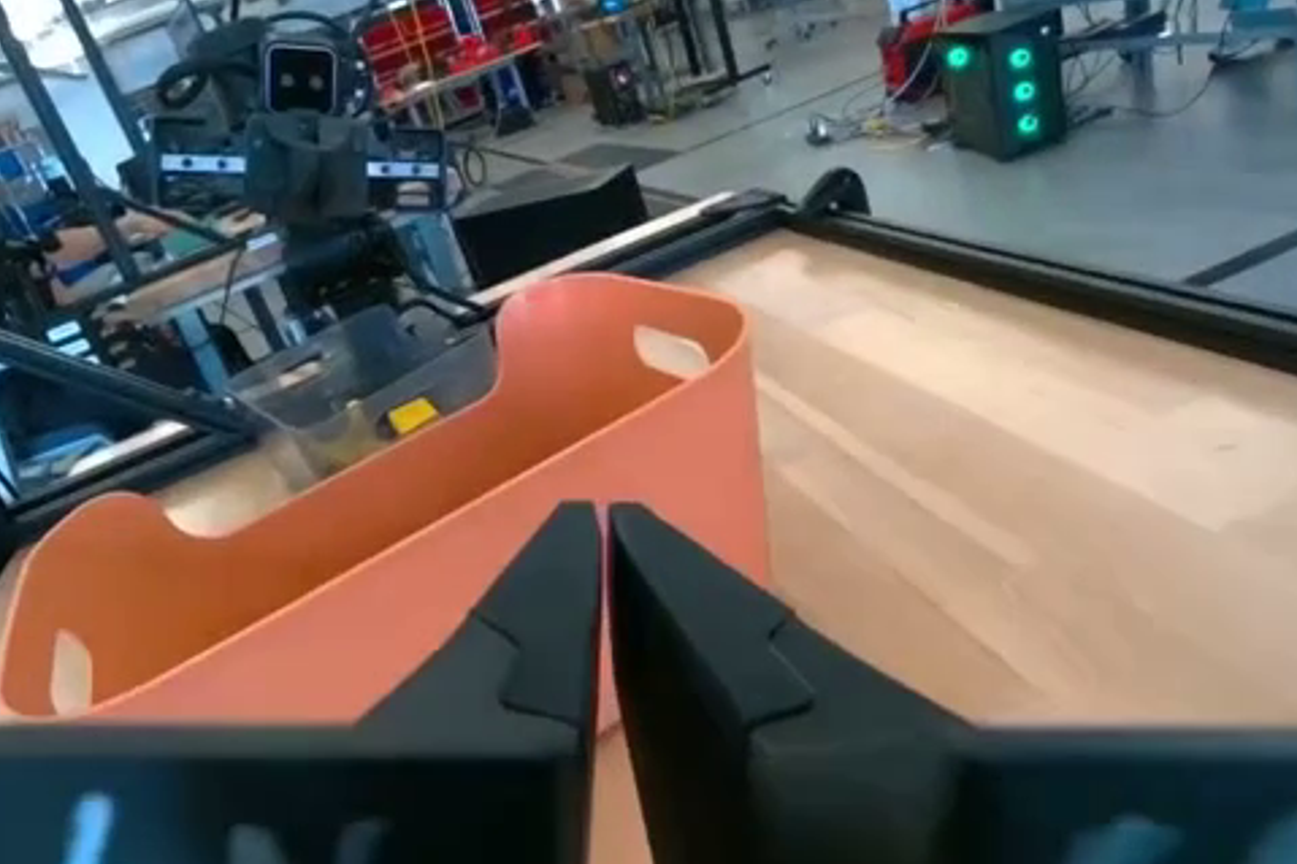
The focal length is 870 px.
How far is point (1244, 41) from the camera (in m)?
3.15
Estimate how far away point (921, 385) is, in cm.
45.6
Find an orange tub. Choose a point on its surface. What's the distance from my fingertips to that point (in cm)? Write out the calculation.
Where the fingertips would meet: pixel (608, 541), depth ≈ 10.9 cm
Orange tub: pixel (391, 562), depth ≈ 23.9 cm
Ahead = object depth − fingertip depth = 23.9 − 10.9 = 13.0 cm
Right of the fingertips ≈ -4.7 cm
Down from the fingertips ≈ 2.8 cm
Straight-line distance = √(ahead² + right² + down²) = √(13.0² + (-4.7)² + 2.8²) = 14.1 cm
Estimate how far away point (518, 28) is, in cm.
541.9
